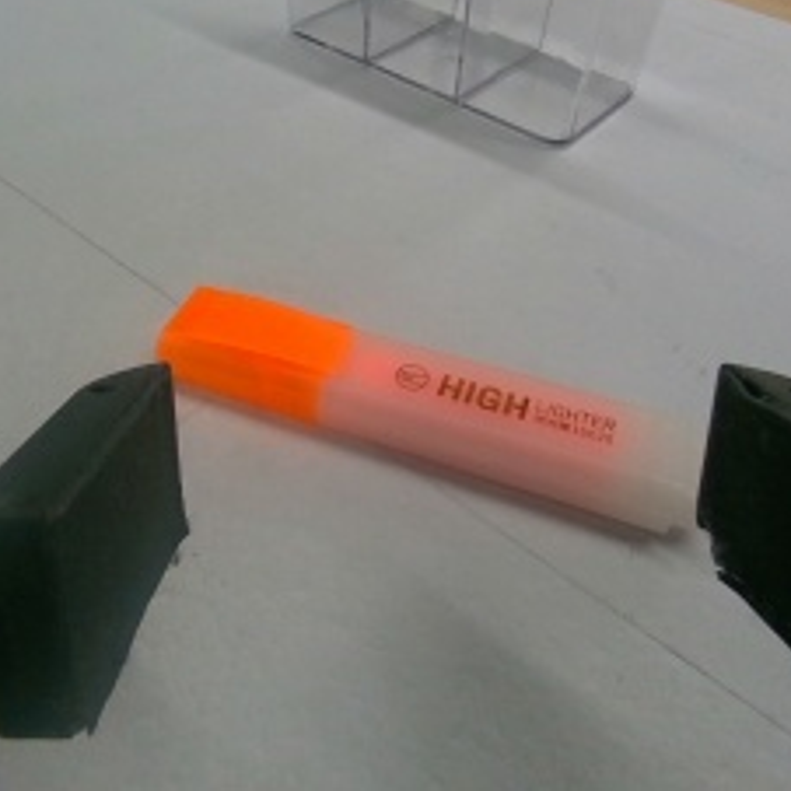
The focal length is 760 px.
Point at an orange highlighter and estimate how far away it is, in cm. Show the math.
Pixel: (428, 411)
Edges: (165, 328), (655, 472)
Span in the image = √((655 − 165)² + (472 − 328)²) = 511 px
True span ≈ 10.7 cm
Distance = focal length × true span / span in the image = 760 × 10.7 / 511 = 15.9 cm
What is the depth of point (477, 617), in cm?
14.2
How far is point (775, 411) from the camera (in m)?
0.085
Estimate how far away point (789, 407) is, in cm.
8.5
